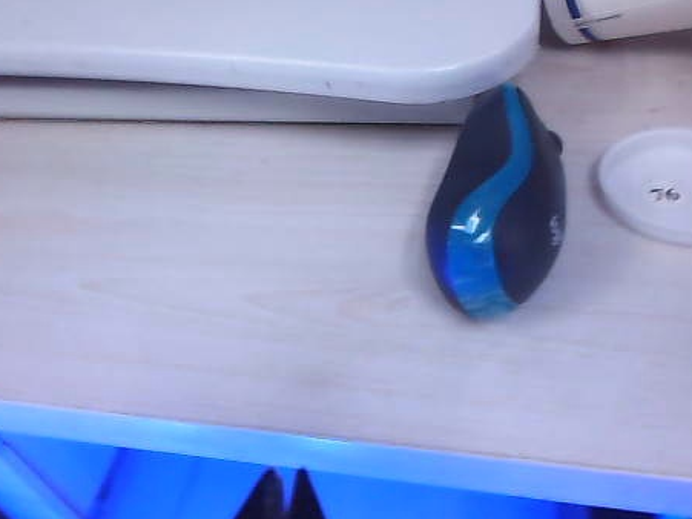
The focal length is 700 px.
To bring the tool in line with the rounded blue mouse at (497, 206), nudge it right.
Moving straight along its axis, the tool tip reaches the level of the rounded blue mouse at (497, 206) after 13.6 cm.
